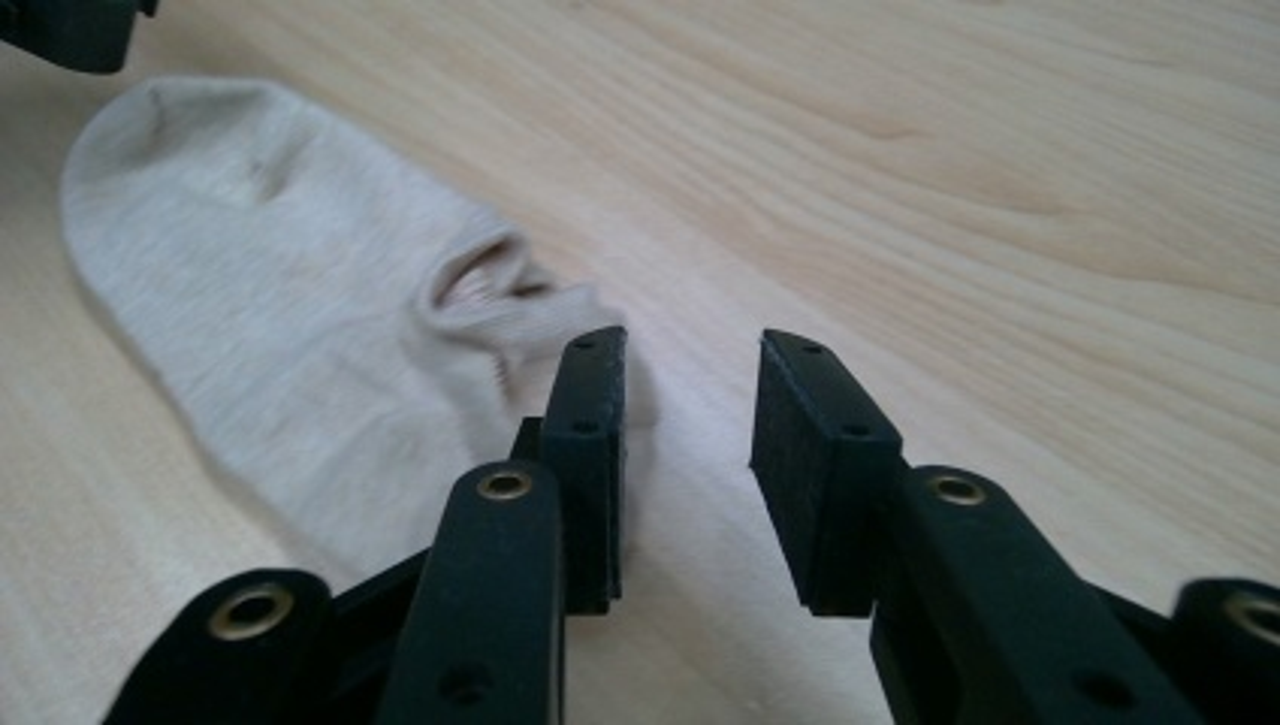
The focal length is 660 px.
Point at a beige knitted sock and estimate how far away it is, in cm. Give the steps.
Pixel: (330, 300)
Edge pixels: (188, 418), (403, 164)
Apparent size = sqrt((403 - 188)**2 + (418 - 164)**2) = 333 px
Real size ~ 8.1 cm
Distance from the camera = focal length * real size / apparent size = 660 * 8.1 / 333 = 16.1 cm
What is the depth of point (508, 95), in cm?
22.1
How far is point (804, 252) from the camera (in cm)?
18.3
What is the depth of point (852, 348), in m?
0.166
